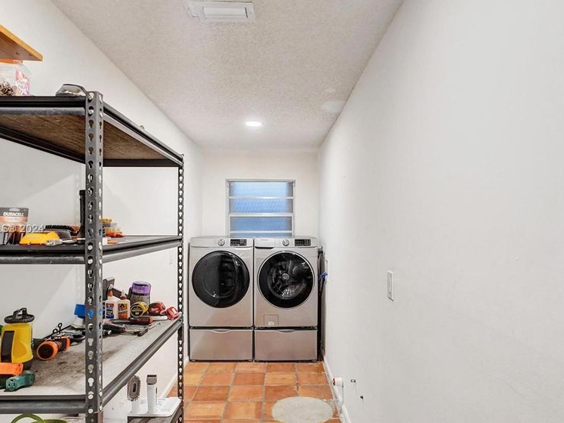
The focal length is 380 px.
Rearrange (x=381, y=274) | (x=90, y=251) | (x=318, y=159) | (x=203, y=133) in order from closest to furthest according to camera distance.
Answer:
1. (x=90, y=251)
2. (x=381, y=274)
3. (x=203, y=133)
4. (x=318, y=159)

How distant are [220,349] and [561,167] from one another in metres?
3.82

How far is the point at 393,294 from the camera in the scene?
1.66 metres

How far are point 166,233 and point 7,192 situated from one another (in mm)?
1881

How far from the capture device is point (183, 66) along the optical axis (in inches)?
90.3

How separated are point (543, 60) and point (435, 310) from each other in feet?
2.58

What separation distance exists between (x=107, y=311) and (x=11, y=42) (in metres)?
1.18

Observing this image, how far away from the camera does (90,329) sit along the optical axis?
3.33 ft

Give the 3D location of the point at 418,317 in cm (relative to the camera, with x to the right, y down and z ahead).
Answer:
(51, 39, 138)

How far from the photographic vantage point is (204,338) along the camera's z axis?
157 inches

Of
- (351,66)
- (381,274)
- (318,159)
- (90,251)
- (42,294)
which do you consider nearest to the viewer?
(90,251)

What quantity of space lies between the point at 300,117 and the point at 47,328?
2493 millimetres

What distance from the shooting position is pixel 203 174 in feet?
15.8

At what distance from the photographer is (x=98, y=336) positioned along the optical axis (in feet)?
3.34

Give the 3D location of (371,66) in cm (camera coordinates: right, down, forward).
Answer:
(50, -80, 213)

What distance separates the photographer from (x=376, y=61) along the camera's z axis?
2034mm

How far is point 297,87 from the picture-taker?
2.63 metres

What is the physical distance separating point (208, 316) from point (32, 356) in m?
2.87

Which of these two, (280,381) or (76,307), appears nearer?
(76,307)

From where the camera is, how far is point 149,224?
2.83m

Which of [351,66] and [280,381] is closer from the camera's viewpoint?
[351,66]

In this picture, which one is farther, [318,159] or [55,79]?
[318,159]

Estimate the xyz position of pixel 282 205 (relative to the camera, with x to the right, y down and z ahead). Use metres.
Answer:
(0.00, -0.08, 4.96)
